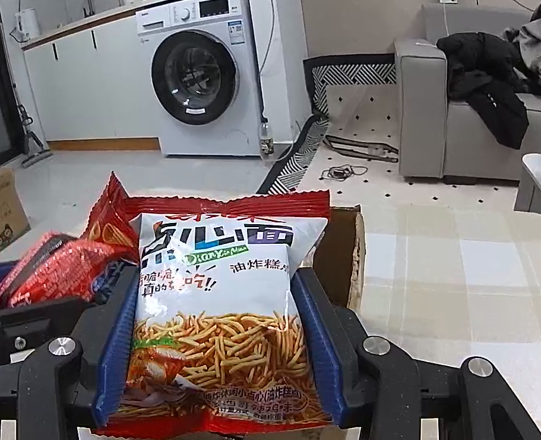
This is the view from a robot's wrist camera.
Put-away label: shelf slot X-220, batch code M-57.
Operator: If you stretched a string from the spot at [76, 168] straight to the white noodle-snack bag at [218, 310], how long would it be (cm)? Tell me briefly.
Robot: Roughly 246.8 centimeters in a straight line.
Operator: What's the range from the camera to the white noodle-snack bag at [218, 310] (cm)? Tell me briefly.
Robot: Looks like 9.4 centimeters.
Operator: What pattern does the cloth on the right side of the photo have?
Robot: It has a pale checked pattern of beige and white squares.
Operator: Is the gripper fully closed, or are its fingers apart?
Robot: Open, with its fingers apart
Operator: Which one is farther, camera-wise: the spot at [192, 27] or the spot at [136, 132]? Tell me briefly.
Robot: The spot at [136, 132] is deeper.
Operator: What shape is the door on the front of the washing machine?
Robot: The washing machine's door is round.
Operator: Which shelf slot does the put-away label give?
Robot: X-220
